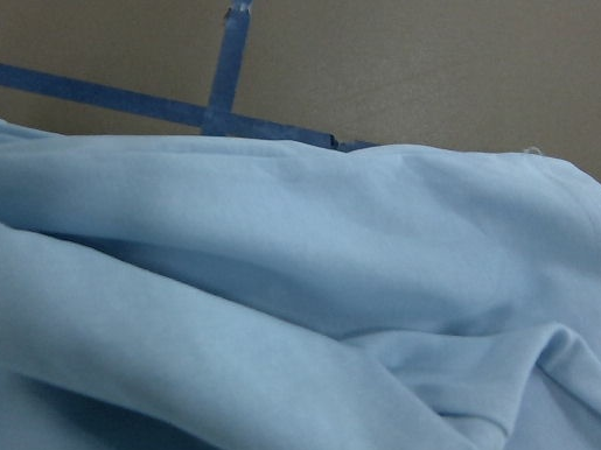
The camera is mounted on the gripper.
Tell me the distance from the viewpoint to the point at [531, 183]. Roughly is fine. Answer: Depth: 21 centimeters.
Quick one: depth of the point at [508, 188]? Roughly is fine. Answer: Depth: 20 centimeters.
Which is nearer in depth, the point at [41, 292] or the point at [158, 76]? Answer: Closer: the point at [41, 292]
